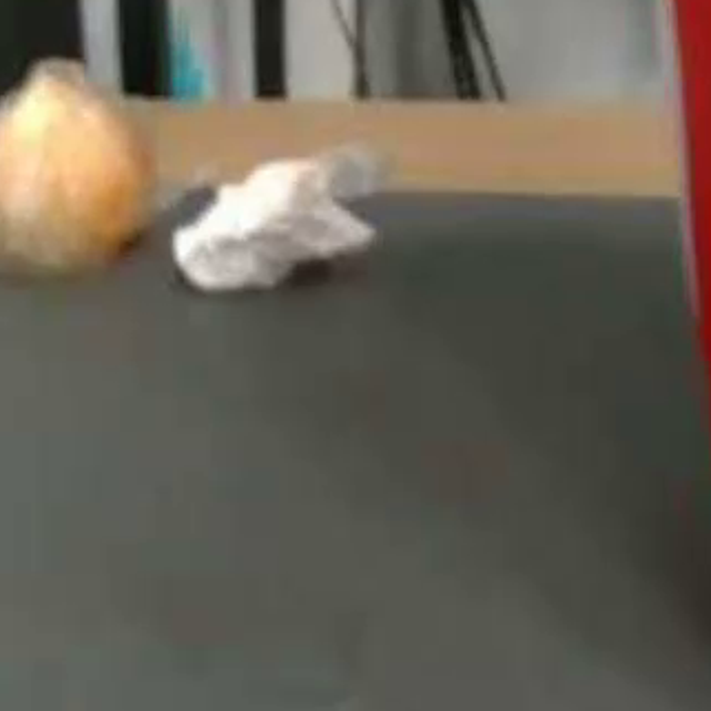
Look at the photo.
the white tissue located at (282, 220) width (real) (mm): 42
